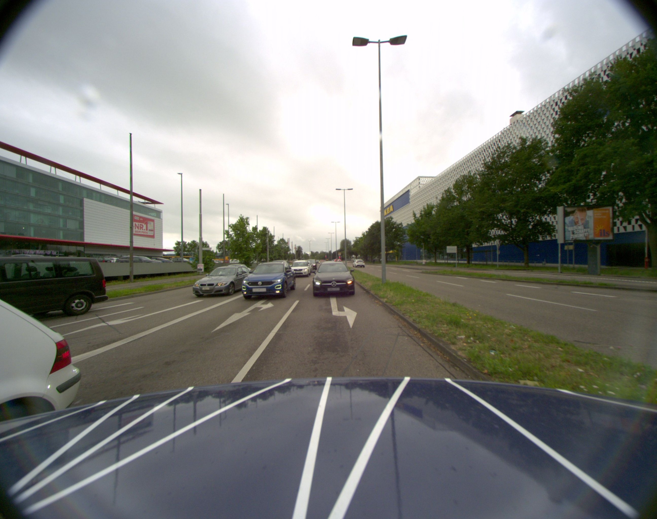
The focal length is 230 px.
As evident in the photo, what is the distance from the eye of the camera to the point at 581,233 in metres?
17.5

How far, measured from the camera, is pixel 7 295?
6117 mm

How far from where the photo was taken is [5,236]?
48527mm

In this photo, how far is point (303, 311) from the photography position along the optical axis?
24.9 feet

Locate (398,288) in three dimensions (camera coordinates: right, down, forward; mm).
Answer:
(3192, 1209, 10680)

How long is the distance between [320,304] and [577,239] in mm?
21410

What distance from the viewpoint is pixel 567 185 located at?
2126 centimetres

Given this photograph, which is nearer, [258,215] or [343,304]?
[343,304]

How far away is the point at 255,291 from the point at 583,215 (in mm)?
24150

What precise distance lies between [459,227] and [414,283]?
32810 mm

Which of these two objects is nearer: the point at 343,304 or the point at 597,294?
the point at 343,304

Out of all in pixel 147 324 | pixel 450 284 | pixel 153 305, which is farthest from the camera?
pixel 450 284

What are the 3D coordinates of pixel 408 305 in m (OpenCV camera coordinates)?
(2.43, 1.33, 7.11)

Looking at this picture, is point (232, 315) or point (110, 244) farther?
point (110, 244)

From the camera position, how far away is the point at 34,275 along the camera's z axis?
22.6 ft

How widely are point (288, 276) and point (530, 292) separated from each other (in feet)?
37.4

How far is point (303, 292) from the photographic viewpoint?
39.9ft

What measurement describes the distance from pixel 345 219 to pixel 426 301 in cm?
2883

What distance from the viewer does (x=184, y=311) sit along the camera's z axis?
8319 mm

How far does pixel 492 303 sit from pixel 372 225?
240 feet

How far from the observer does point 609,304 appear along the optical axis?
25.3 ft

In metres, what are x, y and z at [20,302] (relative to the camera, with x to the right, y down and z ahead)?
(-8.44, 1.12, 6.29)

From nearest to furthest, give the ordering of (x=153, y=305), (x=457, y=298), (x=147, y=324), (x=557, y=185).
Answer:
(x=147, y=324)
(x=457, y=298)
(x=153, y=305)
(x=557, y=185)
